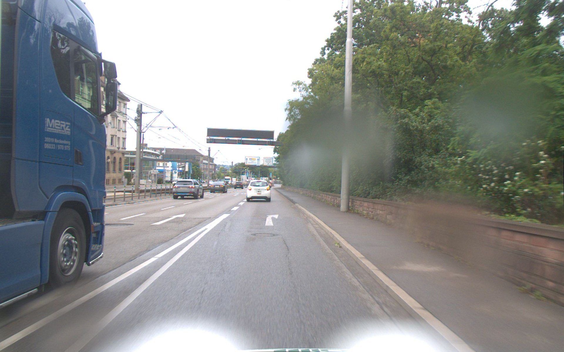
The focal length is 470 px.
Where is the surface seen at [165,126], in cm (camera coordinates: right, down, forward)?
(-1134, -419, 4457)

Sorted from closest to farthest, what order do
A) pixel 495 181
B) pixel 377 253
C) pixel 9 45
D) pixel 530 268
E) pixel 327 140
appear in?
pixel 9 45
pixel 530 268
pixel 377 253
pixel 495 181
pixel 327 140

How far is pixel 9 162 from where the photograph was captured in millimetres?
4729

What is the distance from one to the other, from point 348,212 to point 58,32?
15.5 meters

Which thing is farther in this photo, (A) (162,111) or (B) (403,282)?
(A) (162,111)

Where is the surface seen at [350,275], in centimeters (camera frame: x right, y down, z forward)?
(99, 153, 741)

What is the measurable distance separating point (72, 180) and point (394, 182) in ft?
56.1

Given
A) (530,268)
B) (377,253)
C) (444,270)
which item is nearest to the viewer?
(530,268)

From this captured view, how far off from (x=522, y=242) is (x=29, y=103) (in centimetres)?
644

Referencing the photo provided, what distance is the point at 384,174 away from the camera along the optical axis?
67.4ft

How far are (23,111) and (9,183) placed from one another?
2.43 ft

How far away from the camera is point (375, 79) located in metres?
26.1

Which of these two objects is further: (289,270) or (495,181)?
(495,181)

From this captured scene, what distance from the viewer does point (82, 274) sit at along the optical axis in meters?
7.17

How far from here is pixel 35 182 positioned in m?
5.22

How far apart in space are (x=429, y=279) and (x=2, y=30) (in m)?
5.94

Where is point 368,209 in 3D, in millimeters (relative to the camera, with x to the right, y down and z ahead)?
(3101, 1312, 17994)

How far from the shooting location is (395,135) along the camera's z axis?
59.9 ft

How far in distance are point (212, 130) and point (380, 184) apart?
36194 mm

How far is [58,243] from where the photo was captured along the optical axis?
5.70 metres

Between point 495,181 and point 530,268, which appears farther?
point 495,181

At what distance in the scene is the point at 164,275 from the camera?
7.10 metres

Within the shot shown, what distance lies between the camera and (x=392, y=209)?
14.4 m
